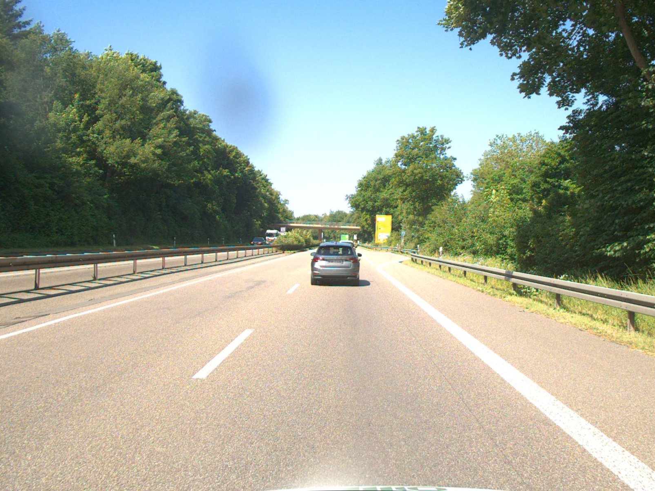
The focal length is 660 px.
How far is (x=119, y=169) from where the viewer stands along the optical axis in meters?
68.0

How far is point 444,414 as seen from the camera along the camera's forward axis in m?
6.13

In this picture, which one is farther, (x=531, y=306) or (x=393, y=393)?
(x=531, y=306)

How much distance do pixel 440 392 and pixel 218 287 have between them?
1547 centimetres

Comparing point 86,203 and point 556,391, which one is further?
point 86,203

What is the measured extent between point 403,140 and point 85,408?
66.4 metres

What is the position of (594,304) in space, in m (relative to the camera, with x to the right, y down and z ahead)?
(5.88, 1.25, 14.33)

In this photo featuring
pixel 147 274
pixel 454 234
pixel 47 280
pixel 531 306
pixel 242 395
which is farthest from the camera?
pixel 454 234

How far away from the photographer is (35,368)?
26.4ft

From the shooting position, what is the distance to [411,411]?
19.8ft

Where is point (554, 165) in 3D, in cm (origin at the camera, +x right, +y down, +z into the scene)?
(2115, -707, 6079)

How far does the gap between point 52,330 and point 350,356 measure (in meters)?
5.42

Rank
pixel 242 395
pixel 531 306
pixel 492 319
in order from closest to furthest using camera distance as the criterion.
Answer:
pixel 242 395
pixel 492 319
pixel 531 306

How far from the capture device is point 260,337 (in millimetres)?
10636

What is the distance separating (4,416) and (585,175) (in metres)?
15.2

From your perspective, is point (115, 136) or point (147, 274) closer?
point (147, 274)

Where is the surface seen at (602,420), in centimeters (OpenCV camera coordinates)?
(245, 148, 578)

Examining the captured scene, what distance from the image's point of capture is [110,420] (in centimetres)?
581

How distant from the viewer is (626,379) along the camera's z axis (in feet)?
24.7

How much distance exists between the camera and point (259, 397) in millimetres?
6639

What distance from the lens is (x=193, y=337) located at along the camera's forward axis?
10.6 m

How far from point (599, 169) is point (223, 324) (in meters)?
9.78

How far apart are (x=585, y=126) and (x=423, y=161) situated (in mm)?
49910
